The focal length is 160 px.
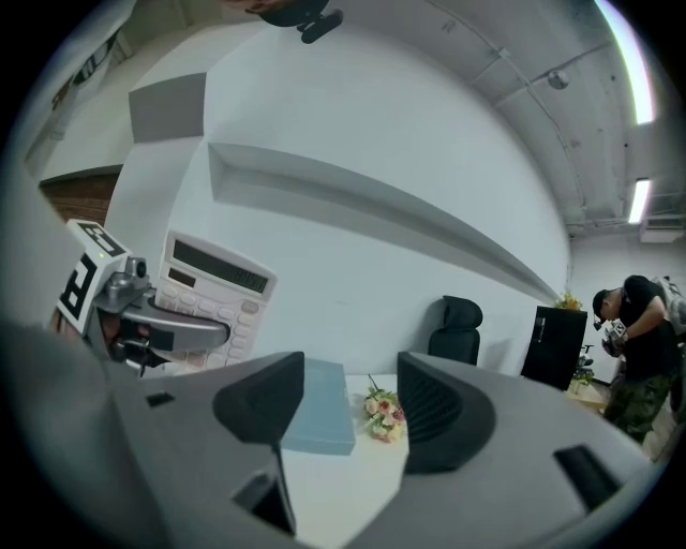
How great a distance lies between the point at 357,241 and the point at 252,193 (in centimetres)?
45.7

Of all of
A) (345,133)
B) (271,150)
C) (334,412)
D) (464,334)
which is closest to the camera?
(334,412)

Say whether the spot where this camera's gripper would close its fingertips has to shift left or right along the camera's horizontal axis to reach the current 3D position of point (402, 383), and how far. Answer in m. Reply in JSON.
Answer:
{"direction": "right", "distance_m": 0.046}

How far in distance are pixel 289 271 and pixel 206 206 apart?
40.5cm

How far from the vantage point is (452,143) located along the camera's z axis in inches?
23.33

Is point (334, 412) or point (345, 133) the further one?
point (345, 133)

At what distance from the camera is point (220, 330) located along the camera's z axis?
0.426ft

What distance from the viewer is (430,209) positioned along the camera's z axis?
23.09 inches

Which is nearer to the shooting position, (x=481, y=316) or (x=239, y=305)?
(x=239, y=305)

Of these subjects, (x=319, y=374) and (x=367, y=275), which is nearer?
(x=319, y=374)

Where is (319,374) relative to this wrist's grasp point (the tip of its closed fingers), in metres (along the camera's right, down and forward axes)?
(-0.081, 0.283, 0.365)

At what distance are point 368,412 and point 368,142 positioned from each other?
0.848 m

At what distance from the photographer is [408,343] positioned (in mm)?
733

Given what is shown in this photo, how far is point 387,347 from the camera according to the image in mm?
702

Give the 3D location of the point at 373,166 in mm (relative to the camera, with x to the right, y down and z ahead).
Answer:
(90, -354, 481)

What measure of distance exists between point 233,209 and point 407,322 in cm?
89.2

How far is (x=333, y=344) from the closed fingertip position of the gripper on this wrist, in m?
0.585

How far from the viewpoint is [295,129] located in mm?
409

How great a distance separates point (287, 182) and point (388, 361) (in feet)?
2.974

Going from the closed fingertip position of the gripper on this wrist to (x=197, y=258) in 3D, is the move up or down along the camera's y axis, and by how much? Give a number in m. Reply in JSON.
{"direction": "up", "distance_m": 0.065}

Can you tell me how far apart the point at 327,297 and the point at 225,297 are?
1.631 ft

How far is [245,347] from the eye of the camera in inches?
6.03

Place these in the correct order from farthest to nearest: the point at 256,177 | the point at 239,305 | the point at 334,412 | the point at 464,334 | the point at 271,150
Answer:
the point at 464,334 → the point at 256,177 → the point at 271,150 → the point at 334,412 → the point at 239,305

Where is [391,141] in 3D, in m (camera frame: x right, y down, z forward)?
(0.170, -0.496, 0.499)

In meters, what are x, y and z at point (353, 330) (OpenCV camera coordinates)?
(0.027, 0.248, 0.655)

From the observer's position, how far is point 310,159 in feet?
1.421

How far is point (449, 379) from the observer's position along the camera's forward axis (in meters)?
0.061
